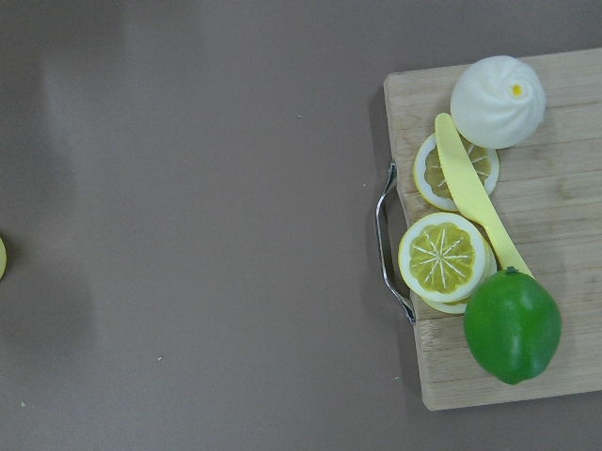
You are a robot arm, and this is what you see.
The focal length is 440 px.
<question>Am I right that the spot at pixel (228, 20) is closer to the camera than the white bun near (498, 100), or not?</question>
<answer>no</answer>
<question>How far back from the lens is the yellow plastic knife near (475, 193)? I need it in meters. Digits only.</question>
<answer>0.293</answer>
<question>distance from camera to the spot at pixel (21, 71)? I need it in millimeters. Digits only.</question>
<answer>325</answer>
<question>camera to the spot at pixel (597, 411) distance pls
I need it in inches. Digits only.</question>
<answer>12.2</answer>
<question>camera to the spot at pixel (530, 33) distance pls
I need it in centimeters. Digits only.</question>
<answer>31.9</answer>
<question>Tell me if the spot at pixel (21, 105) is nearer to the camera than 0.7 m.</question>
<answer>yes</answer>
